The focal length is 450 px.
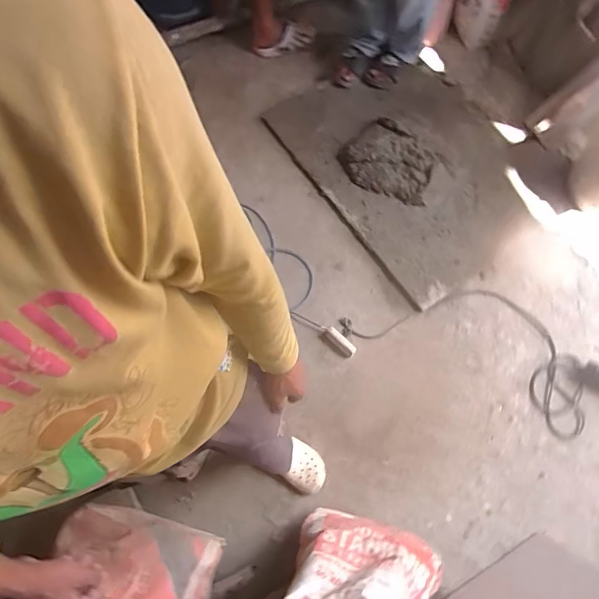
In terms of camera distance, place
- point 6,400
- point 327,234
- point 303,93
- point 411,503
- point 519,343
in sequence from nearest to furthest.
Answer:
point 6,400 < point 411,503 < point 519,343 < point 327,234 < point 303,93

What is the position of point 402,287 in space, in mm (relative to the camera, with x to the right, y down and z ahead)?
(347, -34, 1452)

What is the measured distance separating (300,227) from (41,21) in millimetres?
1419

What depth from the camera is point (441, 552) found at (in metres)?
1.138

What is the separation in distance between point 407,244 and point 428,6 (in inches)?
29.46

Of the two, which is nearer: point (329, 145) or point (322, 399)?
point (322, 399)

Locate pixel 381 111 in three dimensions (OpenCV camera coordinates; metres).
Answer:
(0.306, -0.666, 1.654)

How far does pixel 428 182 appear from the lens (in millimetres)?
1517

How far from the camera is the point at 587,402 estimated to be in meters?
1.272

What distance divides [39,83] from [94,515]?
4.004 ft

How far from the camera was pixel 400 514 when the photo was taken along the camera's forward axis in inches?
47.33

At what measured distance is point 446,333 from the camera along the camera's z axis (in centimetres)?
138.1

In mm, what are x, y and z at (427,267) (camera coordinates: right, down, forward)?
(429, -102, 1453)

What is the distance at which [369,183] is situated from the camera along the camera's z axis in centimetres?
156.1

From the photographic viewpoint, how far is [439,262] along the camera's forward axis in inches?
57.32

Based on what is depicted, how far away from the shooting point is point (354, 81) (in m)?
1.734

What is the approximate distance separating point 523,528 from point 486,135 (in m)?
1.345

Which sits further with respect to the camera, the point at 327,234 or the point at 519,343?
the point at 327,234

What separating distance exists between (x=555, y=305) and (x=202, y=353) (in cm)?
135.3

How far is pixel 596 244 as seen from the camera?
1.467 meters

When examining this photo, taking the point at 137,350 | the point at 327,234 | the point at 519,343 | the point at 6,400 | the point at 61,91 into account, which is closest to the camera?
the point at 61,91

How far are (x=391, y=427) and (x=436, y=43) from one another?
5.036 feet

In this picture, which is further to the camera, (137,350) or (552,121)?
(552,121)
